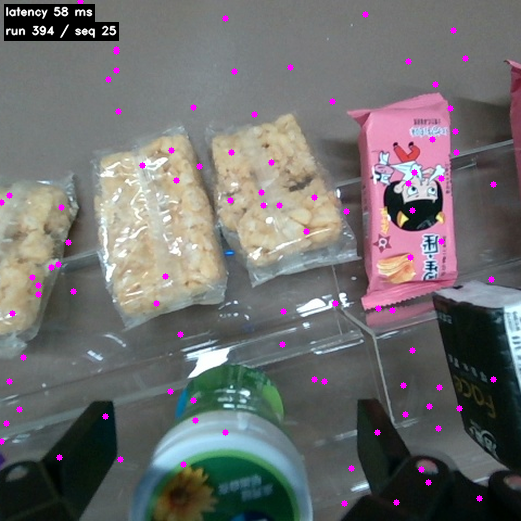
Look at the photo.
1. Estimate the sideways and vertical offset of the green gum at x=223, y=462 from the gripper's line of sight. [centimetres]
0.3 centimetres left, 0.1 centimetres down
